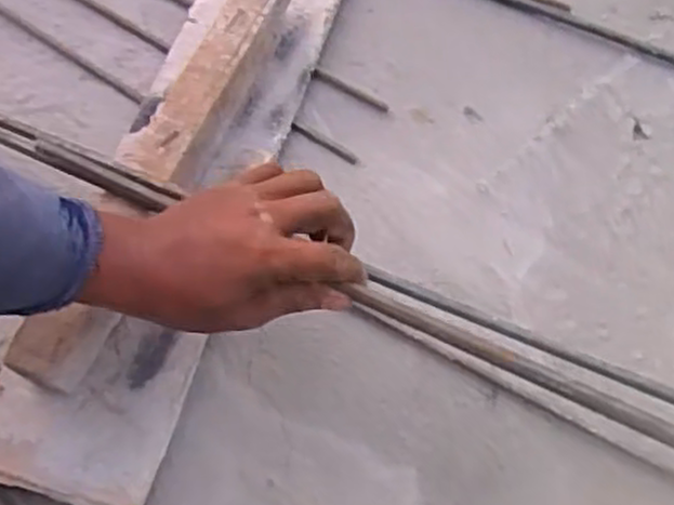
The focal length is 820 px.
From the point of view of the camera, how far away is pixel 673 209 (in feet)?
2.195

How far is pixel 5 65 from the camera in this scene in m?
0.754

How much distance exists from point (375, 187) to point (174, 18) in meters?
0.258

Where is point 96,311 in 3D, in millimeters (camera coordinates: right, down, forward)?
(-166, 41, 574)

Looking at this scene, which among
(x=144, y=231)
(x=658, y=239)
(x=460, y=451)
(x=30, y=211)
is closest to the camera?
(x=30, y=211)

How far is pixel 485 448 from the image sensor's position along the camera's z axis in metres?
0.591

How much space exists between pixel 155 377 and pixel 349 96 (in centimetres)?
30.0

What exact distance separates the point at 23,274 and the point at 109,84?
1.068 ft

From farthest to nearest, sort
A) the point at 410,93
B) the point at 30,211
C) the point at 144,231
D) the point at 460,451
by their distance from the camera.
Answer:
the point at 410,93 > the point at 460,451 > the point at 144,231 > the point at 30,211

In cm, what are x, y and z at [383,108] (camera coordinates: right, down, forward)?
(4.2, -12.9, 72.3)

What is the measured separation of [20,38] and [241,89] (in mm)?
241

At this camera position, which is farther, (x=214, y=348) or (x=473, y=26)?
(x=473, y=26)

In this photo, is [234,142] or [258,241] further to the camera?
[234,142]

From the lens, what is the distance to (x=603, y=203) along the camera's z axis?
673mm

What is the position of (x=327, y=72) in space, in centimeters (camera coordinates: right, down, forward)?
(-0.9, -16.3, 73.5)

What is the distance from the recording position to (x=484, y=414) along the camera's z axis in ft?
1.966

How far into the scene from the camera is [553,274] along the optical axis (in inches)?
25.36

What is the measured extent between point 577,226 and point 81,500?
42.7cm

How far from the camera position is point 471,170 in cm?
69.3

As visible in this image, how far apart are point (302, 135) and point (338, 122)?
0.034m

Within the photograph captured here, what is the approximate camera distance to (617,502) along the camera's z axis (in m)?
0.569

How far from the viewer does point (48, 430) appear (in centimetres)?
58.7
